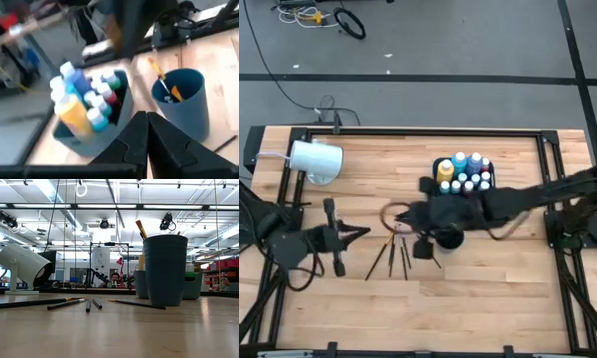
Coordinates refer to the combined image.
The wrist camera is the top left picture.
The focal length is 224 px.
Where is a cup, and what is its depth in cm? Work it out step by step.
Location: (182, 104)
Edge pixels: (160, 108), (206, 103)
Size in pixels = sqrt((206 - 160)^2 + (108 - 103)^2) = 46 px
True size ≈ 7.3 cm
Depth = focal length * true size / size in pixels = 224 * 7.3 / 46 = 35.5 cm
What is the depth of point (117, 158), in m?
0.063
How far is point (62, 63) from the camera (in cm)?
323.4
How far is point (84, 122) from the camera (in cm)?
42.8
